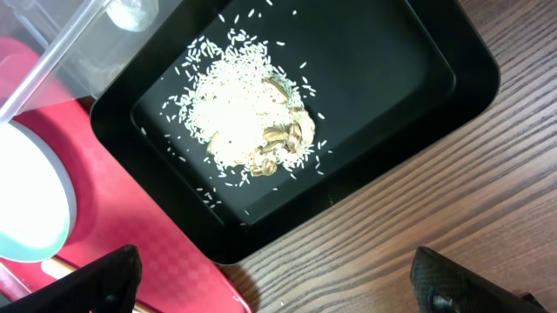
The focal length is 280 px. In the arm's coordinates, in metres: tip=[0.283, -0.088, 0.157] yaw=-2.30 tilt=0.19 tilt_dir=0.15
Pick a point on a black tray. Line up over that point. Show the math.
Black tray: pixel (401, 70)
Spot straight below the gripper: (304, 141)
Error right in the picture ≈ 0.074 m
Error up in the picture ≈ 0.060 m
Picture right, in the arm's axes = (cos(yaw), sin(yaw)) = (cos(-2.30), sin(-2.30)) = (-0.666, -0.746)
Picture up, in the arm's axes = (-sin(yaw), cos(yaw)) = (0.746, -0.666)
Move = error right · picture right + error up · picture up = 0.074 · (-0.666, -0.746) + 0.060 · (0.746, -0.666) = (-0.005, -0.095) m
New position = tip + move = (0.283, -0.088) + (-0.005, -0.095) = (0.278, -0.183) m
Length of the move = √((-0.005)² + (-0.095)²) = 0.095 m
Lined up to begin with (within 0.02 m)? 0.095 ≥ 0.02, so no
